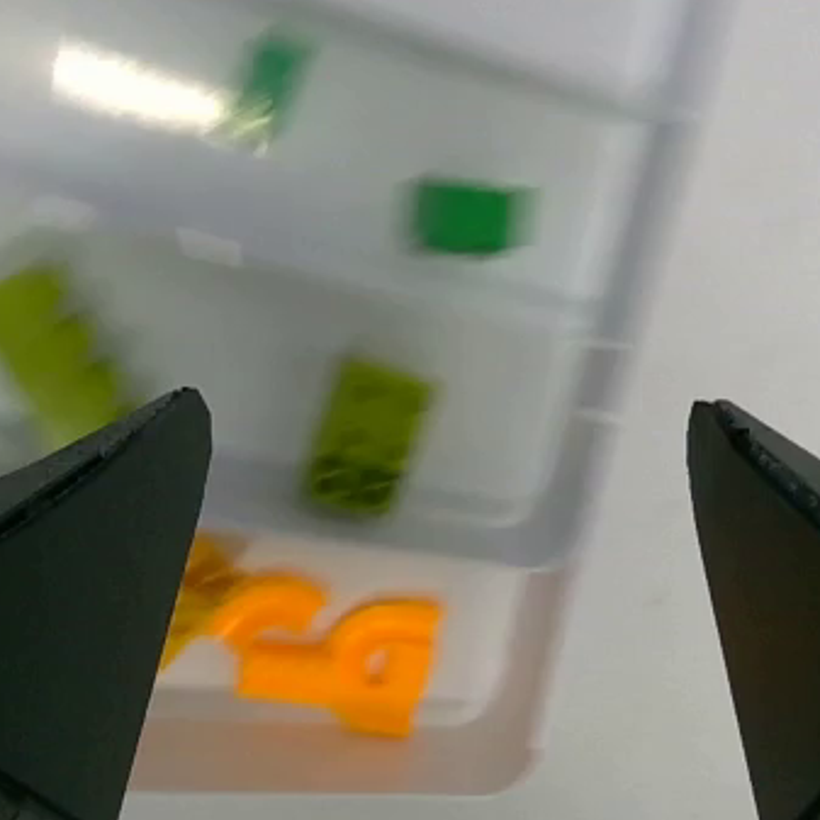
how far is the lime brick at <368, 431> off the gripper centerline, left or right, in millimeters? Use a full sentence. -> The lateral move that lines the hand up with the lime brick at <368, 431> is 32 millimeters to the left.
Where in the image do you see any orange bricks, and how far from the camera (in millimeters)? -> <329, 646>, 331 millimeters
